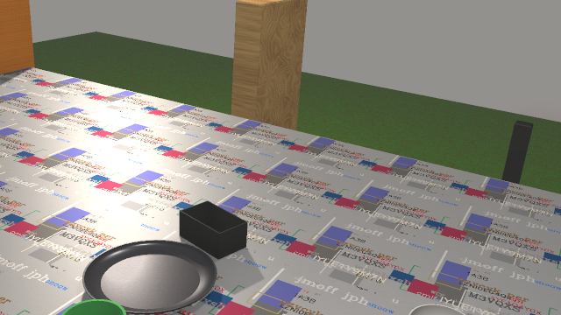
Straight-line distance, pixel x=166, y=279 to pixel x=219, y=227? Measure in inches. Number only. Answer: 6.3
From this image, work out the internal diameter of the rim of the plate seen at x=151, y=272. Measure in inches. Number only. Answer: 6.9
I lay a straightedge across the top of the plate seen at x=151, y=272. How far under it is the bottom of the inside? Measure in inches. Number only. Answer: 0.4
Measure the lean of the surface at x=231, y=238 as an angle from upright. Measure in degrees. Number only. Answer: 0
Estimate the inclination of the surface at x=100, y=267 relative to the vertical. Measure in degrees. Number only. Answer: 70
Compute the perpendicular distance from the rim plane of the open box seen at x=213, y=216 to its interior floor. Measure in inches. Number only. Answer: 1.7
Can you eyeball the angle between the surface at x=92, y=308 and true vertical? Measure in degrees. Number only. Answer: 0
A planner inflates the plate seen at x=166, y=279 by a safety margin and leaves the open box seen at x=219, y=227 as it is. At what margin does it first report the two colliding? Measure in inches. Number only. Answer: 0.8
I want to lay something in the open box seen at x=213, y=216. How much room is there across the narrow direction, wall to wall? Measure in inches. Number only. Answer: 2.1
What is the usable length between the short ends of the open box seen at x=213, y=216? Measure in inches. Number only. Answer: 3.5
